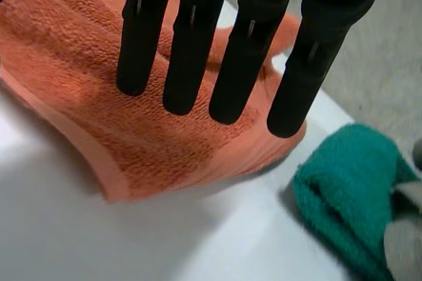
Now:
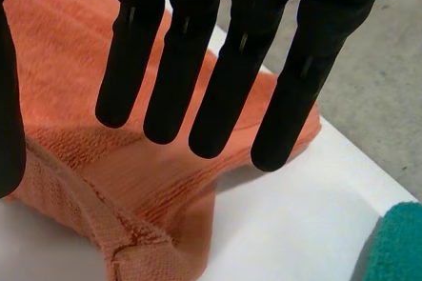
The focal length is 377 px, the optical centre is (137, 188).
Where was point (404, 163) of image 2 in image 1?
[360, 102]
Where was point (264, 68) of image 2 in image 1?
hidden
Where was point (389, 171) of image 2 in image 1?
[347, 111]
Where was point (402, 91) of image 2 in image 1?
[360, 36]
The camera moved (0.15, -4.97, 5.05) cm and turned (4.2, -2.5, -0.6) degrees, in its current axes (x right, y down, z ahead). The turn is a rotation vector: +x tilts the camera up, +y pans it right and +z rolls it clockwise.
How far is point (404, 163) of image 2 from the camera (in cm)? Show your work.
In image 1: (360, 102)
Lens distortion: small
Without the rotation = (360, 102) rotated by (-4.2, 2.5, 0.6) degrees = (380, 131)
Disparity in y = 131 - 163 = -32 px
Pixels from centre = 131 - 188 = -57 px
Depth = (focal length * move down - pixels from centre * move ahead) / disparity = (377 * (-4.97) - (-57) * 5.05) / (-32) = (-1873.69 - (-287.85)) / (-32) = -1585.84 / (-32) = 49.6 cm
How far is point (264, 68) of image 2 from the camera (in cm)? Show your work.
In image 1: hidden, so can't triangulate
Depth by eye ≈ 54.9 cm
